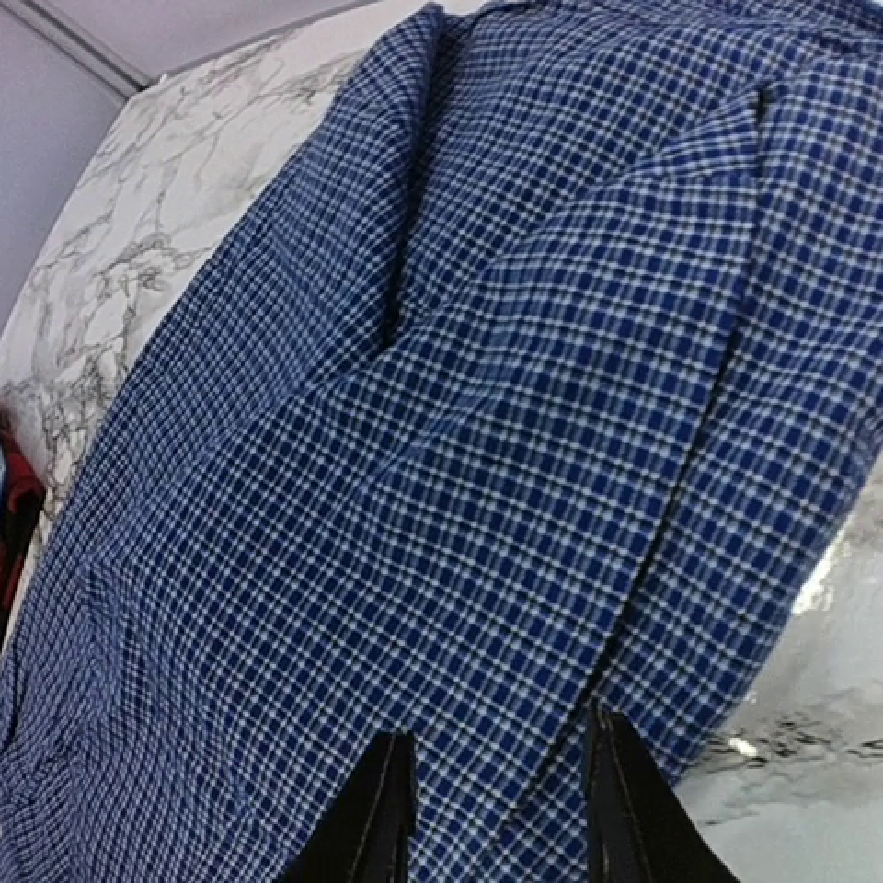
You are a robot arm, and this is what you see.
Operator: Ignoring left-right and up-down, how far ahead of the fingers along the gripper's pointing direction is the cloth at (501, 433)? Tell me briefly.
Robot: Still 0.081 metres.
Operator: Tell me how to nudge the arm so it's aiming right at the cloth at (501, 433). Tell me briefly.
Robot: 0.006 metres right and 0.019 metres up should do it.
